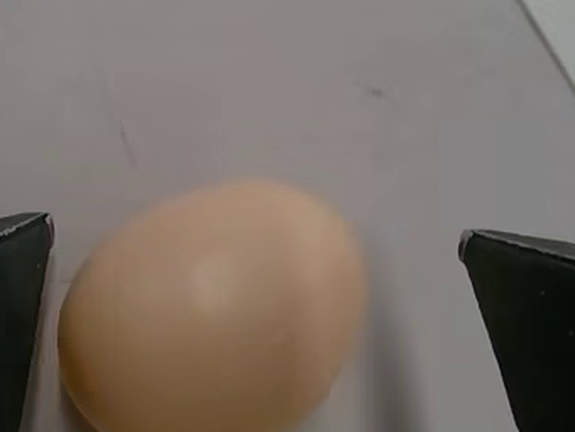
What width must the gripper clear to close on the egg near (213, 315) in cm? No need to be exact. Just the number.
5
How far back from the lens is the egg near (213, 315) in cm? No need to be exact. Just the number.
9
